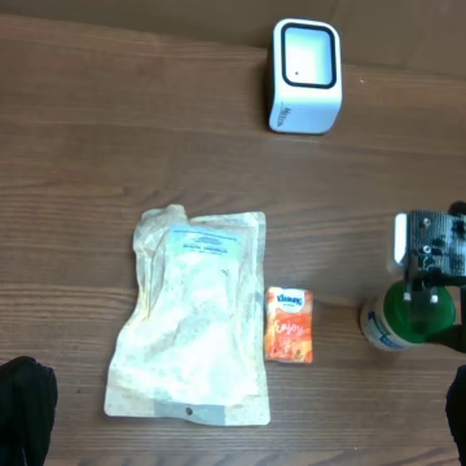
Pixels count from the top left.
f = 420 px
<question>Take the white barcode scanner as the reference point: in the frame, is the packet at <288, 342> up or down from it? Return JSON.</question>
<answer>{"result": "down"}</answer>
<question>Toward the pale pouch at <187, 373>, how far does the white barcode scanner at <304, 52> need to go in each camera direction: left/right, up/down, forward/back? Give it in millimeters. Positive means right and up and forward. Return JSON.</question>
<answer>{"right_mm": -130, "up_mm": -362, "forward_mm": -125}</answer>
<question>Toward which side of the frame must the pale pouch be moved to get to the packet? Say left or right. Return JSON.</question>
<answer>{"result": "right"}</answer>
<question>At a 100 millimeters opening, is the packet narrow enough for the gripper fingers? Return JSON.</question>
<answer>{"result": true}</answer>
